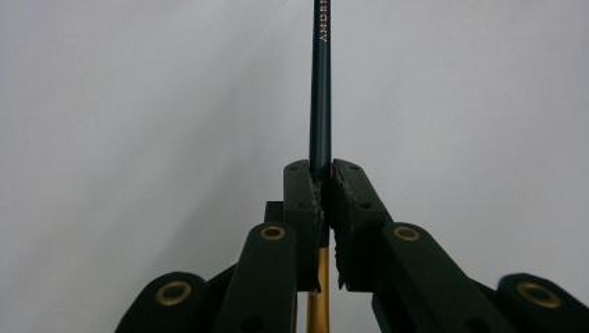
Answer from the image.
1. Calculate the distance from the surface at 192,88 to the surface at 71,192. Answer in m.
0.099
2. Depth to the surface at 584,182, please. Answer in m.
0.194
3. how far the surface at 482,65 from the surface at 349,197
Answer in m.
0.191
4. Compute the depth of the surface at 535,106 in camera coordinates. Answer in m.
0.204
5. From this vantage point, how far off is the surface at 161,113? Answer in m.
0.196
